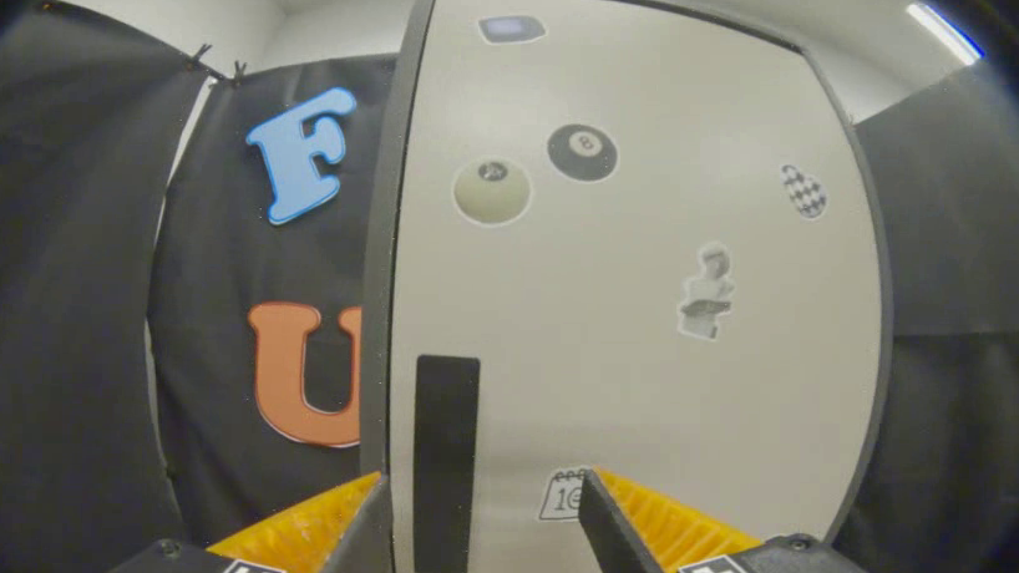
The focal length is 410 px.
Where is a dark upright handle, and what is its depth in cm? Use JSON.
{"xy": [447, 466], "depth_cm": 20.7}
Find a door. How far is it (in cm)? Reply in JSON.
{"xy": [635, 364], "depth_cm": 20.7}
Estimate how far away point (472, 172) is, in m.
0.215
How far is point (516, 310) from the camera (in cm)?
21.0
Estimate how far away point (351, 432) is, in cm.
75.0
